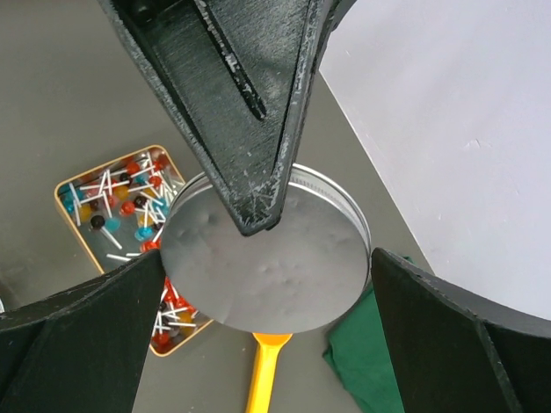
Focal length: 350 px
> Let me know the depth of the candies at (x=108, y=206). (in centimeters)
About 36.2 cm.
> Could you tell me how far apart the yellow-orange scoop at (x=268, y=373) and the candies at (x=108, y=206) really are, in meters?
About 0.257 m.
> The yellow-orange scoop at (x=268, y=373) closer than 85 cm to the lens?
Yep.
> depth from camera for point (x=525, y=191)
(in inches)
About 18.5 in.
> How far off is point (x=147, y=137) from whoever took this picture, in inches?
About 16.1 in.
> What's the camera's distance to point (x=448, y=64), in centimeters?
About 45.3 cm.
